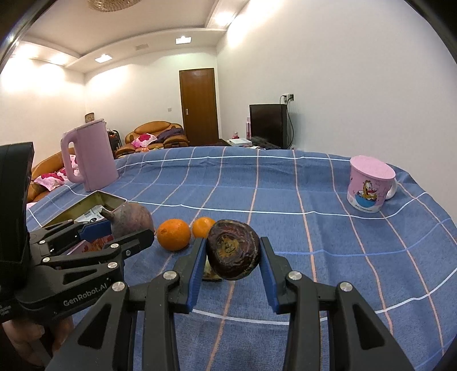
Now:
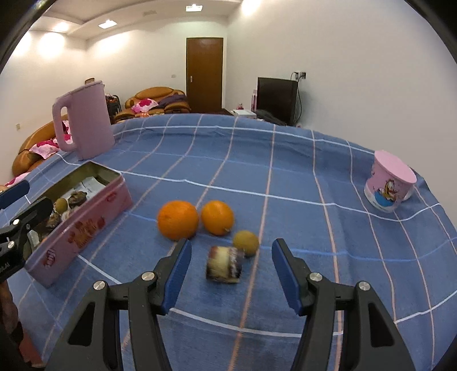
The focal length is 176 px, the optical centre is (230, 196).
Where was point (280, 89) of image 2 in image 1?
[271, 114]
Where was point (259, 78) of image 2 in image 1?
[250, 106]
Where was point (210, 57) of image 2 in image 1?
[202, 88]
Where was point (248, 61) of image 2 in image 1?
[239, 89]
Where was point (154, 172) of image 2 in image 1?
[155, 200]
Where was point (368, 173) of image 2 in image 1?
[348, 179]
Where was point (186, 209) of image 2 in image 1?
[179, 224]
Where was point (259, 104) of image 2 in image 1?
[253, 131]
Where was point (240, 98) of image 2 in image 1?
[235, 127]
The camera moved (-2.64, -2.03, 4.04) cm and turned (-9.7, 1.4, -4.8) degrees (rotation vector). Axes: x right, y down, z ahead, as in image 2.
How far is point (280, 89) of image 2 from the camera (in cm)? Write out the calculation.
Same point in image 1: (271, 114)
Lens distortion: too large to triangulate
Estimated depth ≈ 141.0 cm
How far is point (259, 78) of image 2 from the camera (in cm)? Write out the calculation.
Same point in image 1: (250, 106)
Lens distortion: too large to triangulate
Estimated depth ≈ 170.0 cm
